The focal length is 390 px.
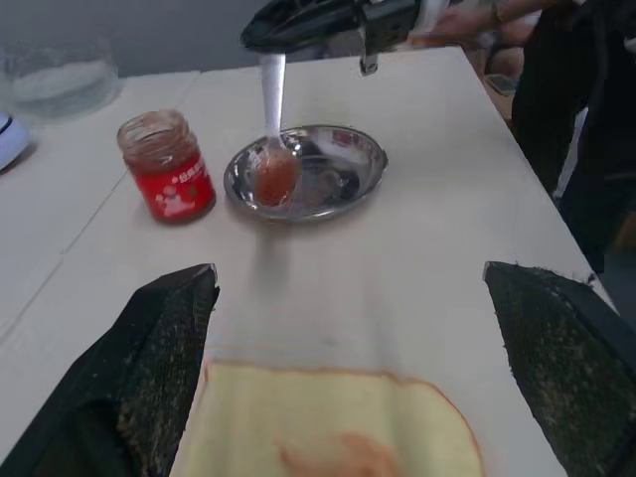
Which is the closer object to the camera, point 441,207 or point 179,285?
point 179,285

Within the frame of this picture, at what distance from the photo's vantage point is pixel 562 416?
7.1 cm

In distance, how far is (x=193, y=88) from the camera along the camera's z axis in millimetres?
570

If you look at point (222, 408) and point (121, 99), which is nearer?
point (222, 408)

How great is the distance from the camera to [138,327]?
6.5 centimetres

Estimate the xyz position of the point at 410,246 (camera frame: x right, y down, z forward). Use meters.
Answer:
(0.067, 0.003, 0.285)

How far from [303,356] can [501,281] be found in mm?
156

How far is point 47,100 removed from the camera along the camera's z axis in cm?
51.2

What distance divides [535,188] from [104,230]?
1.199 feet

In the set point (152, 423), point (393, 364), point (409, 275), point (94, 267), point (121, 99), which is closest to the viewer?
point (152, 423)

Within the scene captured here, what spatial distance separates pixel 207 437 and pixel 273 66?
0.20 metres

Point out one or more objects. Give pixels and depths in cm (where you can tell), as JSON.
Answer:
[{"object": "spoon", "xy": [273, 148]}, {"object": "jam", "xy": [167, 180], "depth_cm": 29.8}]

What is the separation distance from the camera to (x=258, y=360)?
0.754 ft

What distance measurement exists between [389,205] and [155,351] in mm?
277

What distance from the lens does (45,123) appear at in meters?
0.54

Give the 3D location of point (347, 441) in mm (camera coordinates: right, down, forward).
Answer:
(14, 93, 183)

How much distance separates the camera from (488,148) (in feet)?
1.22

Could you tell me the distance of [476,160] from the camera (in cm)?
35.7
